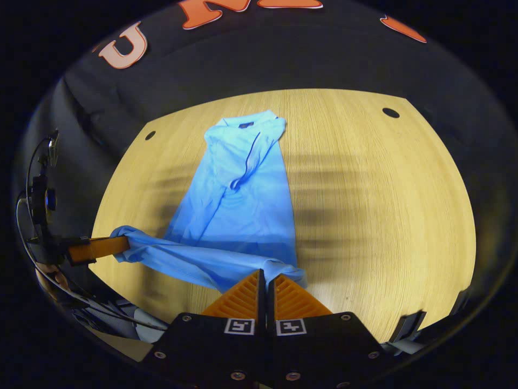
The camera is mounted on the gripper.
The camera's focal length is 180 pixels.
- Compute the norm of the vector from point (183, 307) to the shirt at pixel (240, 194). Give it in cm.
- About 25 cm
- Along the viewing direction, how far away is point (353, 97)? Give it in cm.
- About 40 cm
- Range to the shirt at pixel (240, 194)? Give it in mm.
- About 299 mm
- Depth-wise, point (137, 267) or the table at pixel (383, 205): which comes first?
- The table at pixel (383, 205)
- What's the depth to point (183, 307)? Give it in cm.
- About 21 cm
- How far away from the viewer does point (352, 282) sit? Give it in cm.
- About 18 cm
